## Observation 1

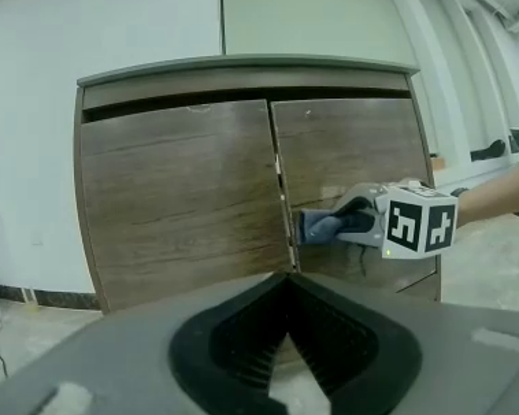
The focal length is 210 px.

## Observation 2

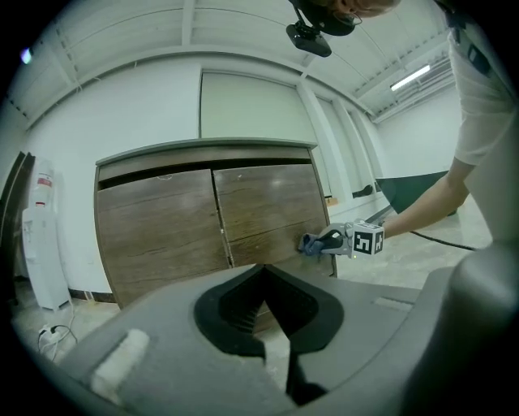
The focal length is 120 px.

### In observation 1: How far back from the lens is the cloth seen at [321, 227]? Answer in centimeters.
34.3 cm

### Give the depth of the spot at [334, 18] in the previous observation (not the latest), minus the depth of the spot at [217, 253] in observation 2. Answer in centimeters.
71.2 cm

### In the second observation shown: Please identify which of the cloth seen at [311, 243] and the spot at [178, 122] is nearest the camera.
the cloth seen at [311, 243]

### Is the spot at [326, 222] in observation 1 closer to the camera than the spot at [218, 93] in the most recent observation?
yes

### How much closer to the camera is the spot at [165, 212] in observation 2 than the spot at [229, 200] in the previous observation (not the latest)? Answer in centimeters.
9.4 cm

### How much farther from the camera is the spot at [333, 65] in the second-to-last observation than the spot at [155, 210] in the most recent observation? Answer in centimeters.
9.2 cm

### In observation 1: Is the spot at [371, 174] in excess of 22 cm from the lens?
yes

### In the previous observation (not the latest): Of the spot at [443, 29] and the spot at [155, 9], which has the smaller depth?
the spot at [155, 9]

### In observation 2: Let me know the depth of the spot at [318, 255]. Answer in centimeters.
39.9 cm

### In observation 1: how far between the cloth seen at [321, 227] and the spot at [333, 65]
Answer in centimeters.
33.5 cm

